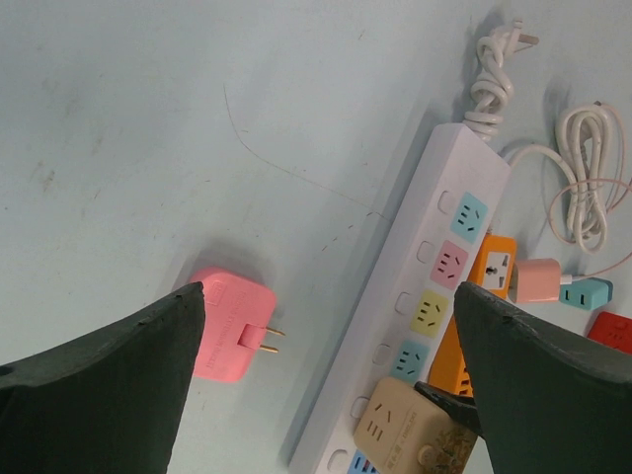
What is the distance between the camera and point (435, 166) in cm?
31.4

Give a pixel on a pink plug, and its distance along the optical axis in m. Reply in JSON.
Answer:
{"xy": [229, 324], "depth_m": 0.263}

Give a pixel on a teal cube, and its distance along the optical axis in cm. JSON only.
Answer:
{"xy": [588, 292], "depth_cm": 46.5}

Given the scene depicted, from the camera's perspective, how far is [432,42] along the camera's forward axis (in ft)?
1.08

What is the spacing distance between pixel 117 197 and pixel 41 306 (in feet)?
0.22

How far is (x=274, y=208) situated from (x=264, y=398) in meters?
0.14

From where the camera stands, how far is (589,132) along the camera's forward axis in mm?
411

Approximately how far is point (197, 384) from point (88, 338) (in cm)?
19.4

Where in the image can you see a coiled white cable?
[588, 168]

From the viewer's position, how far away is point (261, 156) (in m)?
0.27

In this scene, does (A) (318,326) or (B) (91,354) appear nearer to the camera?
(B) (91,354)

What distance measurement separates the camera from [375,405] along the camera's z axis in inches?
12.03

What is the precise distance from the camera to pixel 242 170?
0.27 m

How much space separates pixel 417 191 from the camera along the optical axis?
31.4 cm

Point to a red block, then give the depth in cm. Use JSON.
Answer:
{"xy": [624, 334], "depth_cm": 52.4}

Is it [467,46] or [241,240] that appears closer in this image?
[241,240]

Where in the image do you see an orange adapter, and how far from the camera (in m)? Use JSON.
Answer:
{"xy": [494, 267], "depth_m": 0.368}

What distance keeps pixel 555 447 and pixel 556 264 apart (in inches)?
15.11

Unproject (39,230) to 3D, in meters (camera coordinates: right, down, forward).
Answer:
(-0.139, -0.003, 0.218)

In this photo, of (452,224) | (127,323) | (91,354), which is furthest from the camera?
(452,224)

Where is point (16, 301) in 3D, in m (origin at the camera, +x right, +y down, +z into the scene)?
(-0.151, 0.033, 0.218)

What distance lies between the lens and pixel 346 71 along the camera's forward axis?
29.3 centimetres
